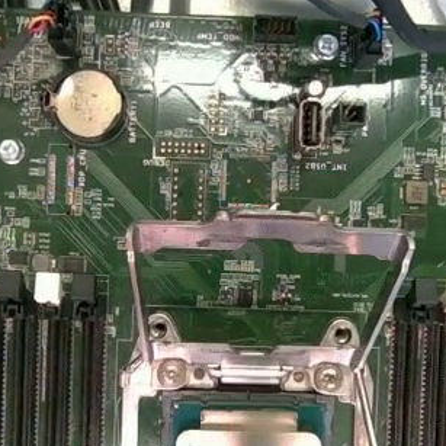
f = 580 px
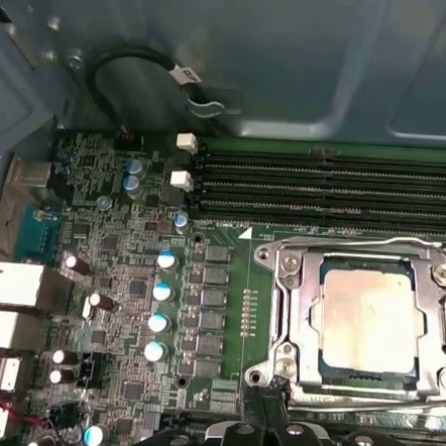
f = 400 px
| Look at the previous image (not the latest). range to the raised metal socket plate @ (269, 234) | 168 millimeters |
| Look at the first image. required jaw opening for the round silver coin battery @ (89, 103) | 24 millimeters |
